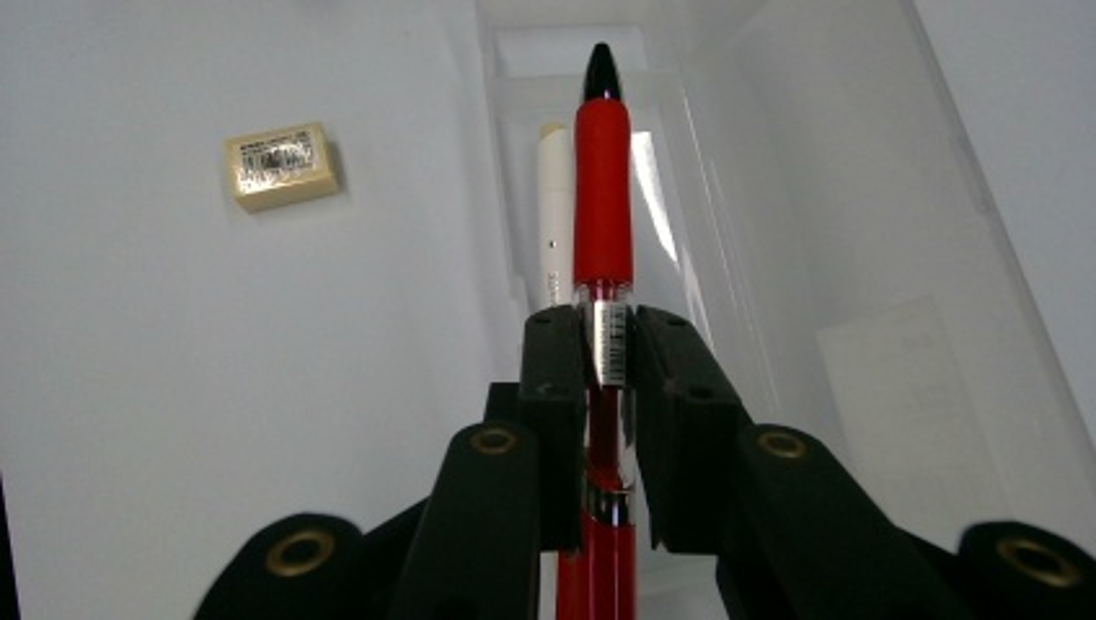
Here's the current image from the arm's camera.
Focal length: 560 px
distance from the cream eraser at (x=275, y=161) to the red pen at (x=590, y=587) (inches): 7
the red pen at (x=590, y=587) observed depth (inches): 3
estimated depth of the cream eraser at (x=275, y=161) (inches): 7
